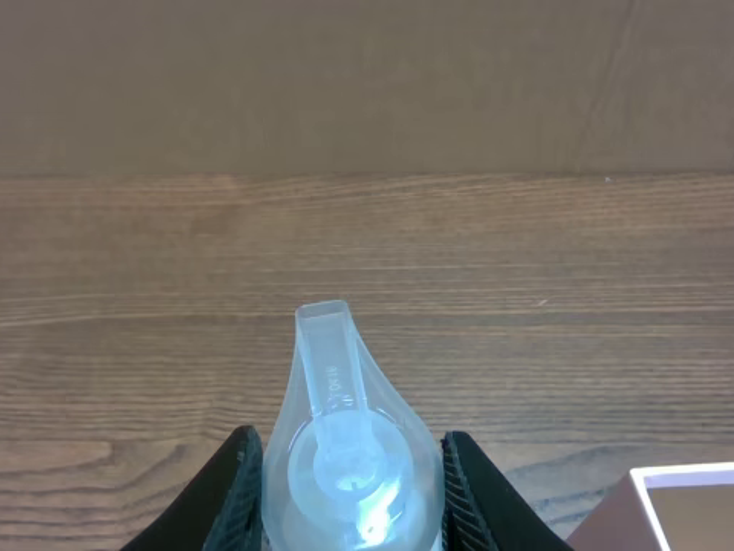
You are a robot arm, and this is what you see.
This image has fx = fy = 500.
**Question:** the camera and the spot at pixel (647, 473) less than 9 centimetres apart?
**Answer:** no

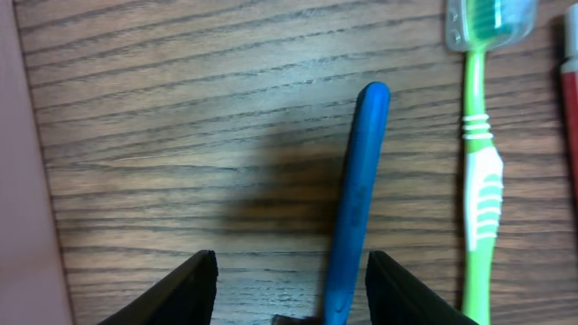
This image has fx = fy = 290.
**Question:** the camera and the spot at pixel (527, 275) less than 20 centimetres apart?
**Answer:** yes

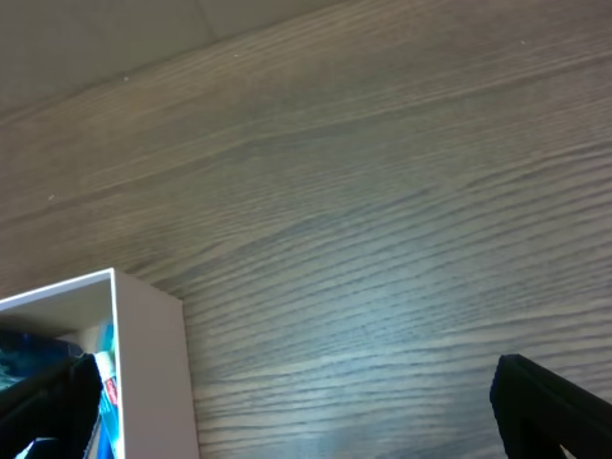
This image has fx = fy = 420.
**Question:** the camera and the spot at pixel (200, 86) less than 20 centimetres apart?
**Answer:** no

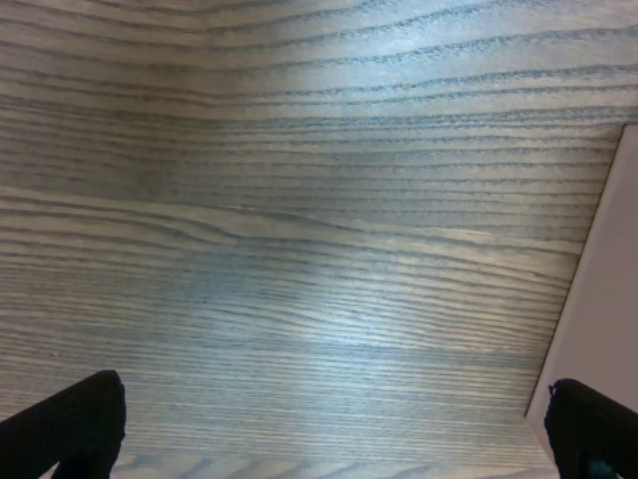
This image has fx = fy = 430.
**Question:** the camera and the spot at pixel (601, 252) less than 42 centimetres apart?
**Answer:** yes

